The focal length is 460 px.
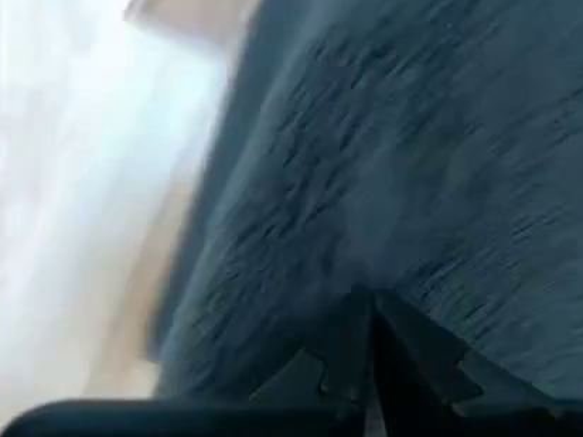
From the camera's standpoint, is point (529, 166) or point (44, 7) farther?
point (44, 7)

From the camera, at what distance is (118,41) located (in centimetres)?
14.4

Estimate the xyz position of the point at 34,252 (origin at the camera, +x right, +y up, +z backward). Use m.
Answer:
(-0.075, -0.010, -0.141)

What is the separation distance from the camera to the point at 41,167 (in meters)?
0.142

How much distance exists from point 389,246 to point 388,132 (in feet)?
0.083

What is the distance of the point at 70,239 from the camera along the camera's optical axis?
0.142m

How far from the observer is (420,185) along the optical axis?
100 millimetres

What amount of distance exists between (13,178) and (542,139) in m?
0.144

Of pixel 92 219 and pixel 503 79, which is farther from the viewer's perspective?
pixel 92 219

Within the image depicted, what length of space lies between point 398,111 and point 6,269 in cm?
12.0

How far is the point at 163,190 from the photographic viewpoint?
0.145 meters

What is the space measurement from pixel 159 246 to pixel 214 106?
1.84 inches

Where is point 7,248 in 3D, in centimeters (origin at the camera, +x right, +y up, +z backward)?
(-8.2, -0.9, -14.0)

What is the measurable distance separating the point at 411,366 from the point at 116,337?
0.337 feet

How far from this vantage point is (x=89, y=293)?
0.468ft

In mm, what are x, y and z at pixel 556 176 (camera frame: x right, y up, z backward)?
(62, 10, -101)

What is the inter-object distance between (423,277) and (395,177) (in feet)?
0.077

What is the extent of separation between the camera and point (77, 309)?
0.142 m

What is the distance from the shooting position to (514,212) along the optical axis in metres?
0.101

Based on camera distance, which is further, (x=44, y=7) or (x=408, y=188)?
(x=44, y=7)

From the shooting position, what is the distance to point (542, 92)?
0.101 metres
